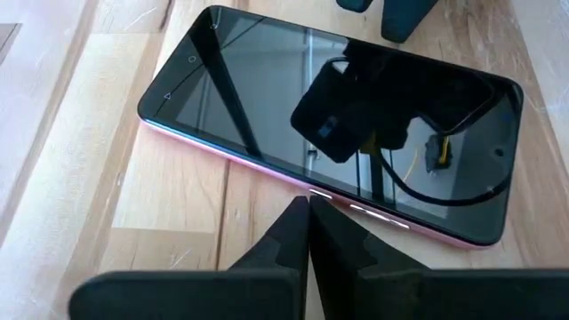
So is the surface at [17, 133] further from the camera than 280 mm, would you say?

no

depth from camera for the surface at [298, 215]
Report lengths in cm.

8.5

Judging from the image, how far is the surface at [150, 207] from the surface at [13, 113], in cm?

9.1

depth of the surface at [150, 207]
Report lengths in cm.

11.4

